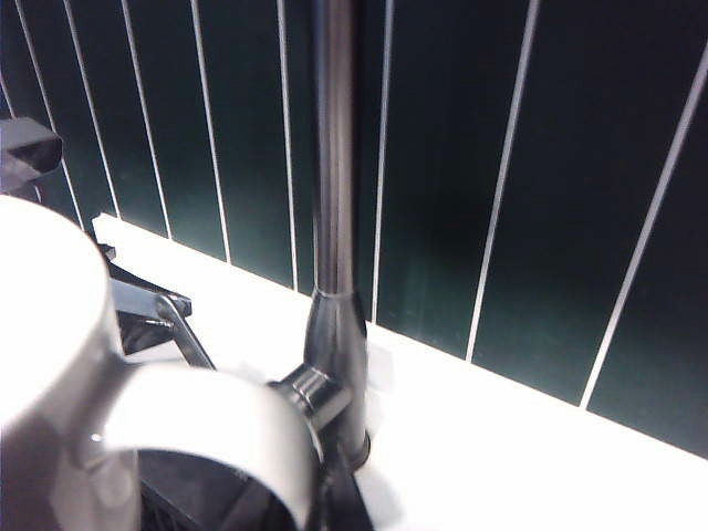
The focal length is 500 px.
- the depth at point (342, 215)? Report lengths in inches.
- 10.1 inches
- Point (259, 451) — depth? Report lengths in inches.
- 3.5 inches
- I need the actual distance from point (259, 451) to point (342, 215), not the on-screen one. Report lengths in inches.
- 7.0 inches
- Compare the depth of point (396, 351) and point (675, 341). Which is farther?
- point (396, 351)
